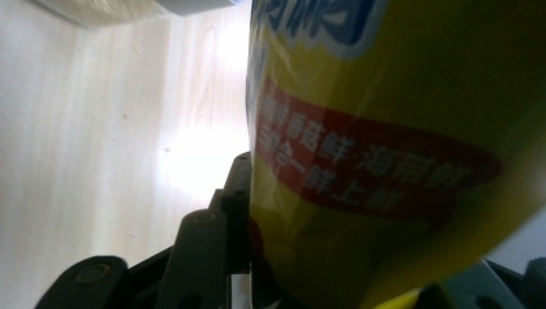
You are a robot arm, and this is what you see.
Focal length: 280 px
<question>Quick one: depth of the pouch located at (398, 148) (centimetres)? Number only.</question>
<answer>4.8</answer>
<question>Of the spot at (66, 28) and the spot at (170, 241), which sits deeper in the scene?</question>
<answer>spot at (170, 241)</answer>
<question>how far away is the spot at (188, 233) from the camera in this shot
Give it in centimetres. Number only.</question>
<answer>7.1</answer>
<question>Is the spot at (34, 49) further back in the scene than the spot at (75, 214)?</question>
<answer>No</answer>
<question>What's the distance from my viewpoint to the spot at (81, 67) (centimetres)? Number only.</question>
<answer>16.9</answer>
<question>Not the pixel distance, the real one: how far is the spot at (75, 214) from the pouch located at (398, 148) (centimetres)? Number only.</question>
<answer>19.1</answer>
